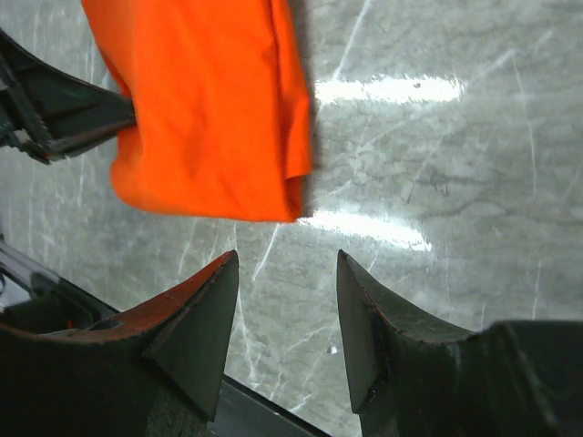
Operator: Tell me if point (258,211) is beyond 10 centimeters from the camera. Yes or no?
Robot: yes
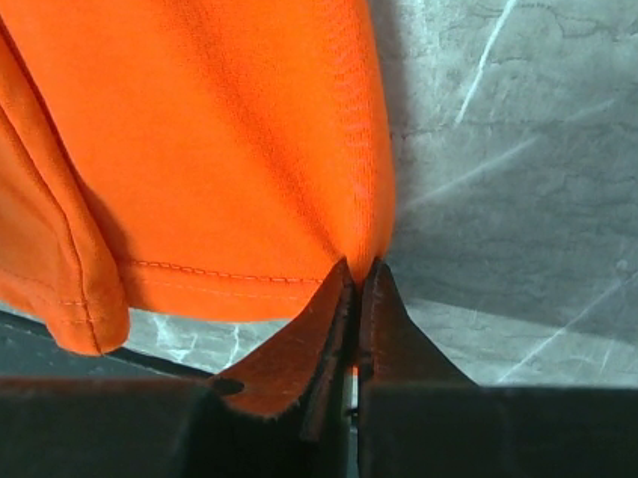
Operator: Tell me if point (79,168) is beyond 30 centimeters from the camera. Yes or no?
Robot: no
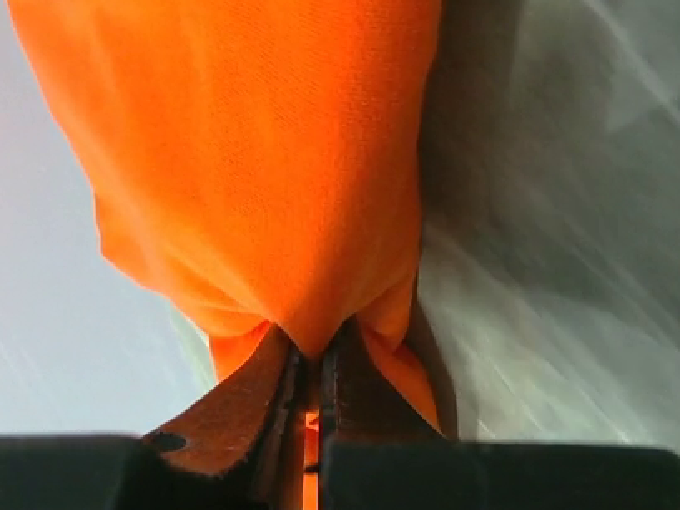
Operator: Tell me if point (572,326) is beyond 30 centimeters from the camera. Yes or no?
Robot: no
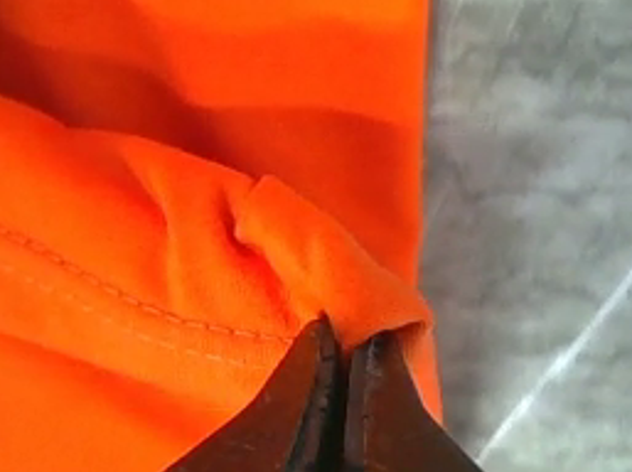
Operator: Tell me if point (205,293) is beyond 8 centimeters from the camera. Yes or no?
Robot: yes
